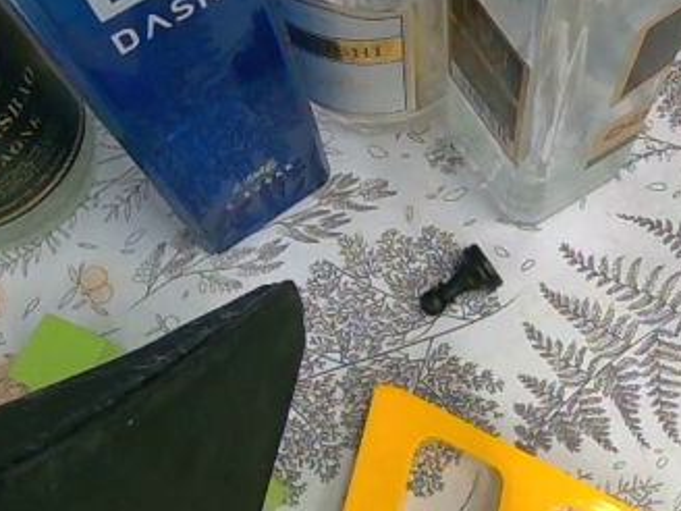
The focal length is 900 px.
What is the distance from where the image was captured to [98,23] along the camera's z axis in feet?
0.752

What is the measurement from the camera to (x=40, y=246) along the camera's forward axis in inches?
15.53

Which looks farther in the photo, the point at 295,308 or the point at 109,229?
the point at 109,229

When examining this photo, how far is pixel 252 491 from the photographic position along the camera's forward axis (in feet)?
0.442

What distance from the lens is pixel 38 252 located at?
394 millimetres

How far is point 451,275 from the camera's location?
36.8 cm

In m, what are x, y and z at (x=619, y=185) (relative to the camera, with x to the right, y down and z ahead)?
(0.120, -0.030, 0.372)

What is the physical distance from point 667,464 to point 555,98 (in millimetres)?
162

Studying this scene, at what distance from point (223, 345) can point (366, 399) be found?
241 millimetres

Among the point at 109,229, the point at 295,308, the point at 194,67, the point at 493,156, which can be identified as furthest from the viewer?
the point at 109,229

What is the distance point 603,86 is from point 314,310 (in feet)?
0.518

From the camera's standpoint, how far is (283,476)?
352 millimetres

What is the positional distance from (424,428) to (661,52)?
0.162 meters

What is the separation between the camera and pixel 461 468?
343 mm

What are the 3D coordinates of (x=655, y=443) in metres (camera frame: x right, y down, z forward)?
(0.122, 0.074, 0.337)

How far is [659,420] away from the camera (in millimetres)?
339

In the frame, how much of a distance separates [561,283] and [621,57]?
0.132 meters

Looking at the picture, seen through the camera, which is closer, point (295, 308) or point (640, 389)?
point (295, 308)

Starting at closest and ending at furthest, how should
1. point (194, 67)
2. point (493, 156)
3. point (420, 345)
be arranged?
1. point (194, 67)
2. point (493, 156)
3. point (420, 345)

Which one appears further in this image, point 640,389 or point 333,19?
point 640,389

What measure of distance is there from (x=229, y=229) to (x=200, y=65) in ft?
0.352

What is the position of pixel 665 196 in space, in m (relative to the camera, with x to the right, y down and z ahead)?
(0.140, -0.025, 0.368)

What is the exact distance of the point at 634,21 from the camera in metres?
0.231
